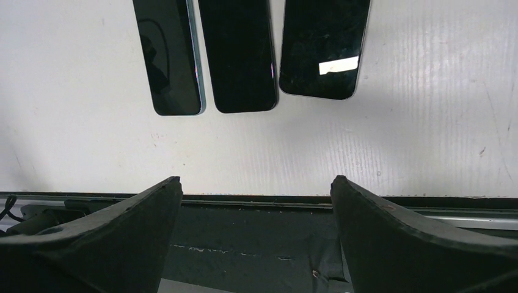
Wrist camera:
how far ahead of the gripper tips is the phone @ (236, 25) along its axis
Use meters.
Approximately 0.170m.

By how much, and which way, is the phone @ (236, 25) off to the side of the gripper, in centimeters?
2.1cm left, approximately.

